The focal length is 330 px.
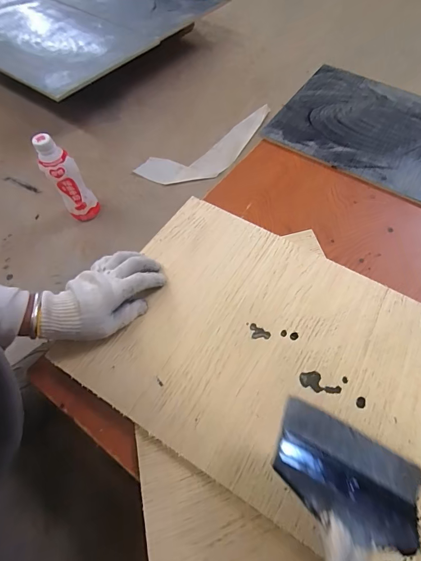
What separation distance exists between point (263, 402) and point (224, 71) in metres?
1.027

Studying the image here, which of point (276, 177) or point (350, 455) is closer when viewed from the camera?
point (350, 455)

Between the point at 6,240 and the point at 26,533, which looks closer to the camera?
the point at 26,533

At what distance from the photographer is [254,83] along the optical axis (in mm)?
1004

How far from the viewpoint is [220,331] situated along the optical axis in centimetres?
49.7

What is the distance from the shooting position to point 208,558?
0.390m

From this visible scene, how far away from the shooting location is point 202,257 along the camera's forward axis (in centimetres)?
56.4

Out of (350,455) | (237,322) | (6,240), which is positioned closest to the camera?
(350,455)

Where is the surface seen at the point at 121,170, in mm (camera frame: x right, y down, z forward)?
(-218, -285, 850)

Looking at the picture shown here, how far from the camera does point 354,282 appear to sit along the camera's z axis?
51.0 cm

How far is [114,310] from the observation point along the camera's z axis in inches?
19.48

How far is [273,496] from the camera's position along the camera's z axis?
399 mm

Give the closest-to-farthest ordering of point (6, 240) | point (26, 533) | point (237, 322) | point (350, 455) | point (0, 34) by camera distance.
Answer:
point (350, 455) < point (237, 322) < point (26, 533) < point (6, 240) < point (0, 34)

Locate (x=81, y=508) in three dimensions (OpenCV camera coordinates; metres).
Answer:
(-0.198, 0.361, 0.601)

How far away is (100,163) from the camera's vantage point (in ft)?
2.855

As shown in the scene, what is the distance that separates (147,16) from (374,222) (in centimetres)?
94.5

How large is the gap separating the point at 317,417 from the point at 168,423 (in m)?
0.194

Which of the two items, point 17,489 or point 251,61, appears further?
point 251,61

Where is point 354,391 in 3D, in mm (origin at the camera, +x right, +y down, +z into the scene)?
(199, 149, 436)

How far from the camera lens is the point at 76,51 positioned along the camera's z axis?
0.889 m

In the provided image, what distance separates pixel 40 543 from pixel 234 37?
57.74 inches

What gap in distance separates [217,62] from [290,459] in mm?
1165

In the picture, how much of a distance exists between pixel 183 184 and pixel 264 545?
691 millimetres
